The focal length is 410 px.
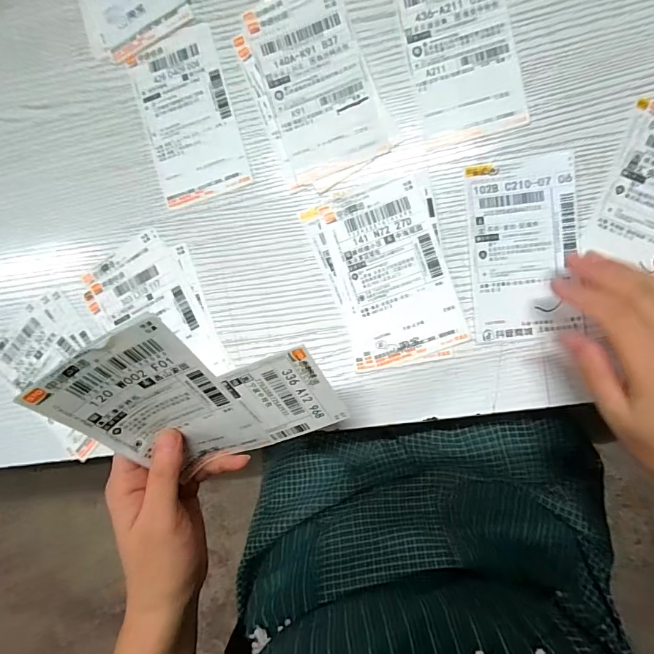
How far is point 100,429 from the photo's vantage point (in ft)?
0.746

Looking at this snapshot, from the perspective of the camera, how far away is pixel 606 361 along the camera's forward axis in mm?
241

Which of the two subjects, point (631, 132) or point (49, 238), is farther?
point (49, 238)

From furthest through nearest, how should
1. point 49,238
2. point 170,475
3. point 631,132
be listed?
point 49,238
point 631,132
point 170,475

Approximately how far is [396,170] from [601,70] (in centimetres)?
15.3

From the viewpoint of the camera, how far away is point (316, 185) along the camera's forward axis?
0.317 m

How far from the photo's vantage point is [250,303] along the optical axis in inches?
13.06

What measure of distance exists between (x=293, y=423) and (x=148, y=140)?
0.258 m

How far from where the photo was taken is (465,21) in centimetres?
29.5

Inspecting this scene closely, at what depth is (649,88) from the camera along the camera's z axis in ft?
0.919

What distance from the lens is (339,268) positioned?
0.318m

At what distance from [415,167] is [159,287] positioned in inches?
8.84

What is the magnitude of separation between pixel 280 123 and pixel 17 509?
1731 millimetres

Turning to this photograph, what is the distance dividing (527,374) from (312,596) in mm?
245

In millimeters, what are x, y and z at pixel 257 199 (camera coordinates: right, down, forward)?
(-55, -101, 325)

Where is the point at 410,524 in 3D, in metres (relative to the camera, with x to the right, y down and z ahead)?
(0.072, 0.172, 0.356)

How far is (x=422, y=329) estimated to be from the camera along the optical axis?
1.025 ft

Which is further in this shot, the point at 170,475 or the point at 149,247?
the point at 149,247

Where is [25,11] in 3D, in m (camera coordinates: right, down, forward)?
(-0.252, -0.264, 0.343)

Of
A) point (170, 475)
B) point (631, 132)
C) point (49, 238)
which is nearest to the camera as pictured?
point (170, 475)

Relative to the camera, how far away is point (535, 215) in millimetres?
297

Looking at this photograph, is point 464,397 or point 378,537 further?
point 378,537

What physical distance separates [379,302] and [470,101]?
16.0cm
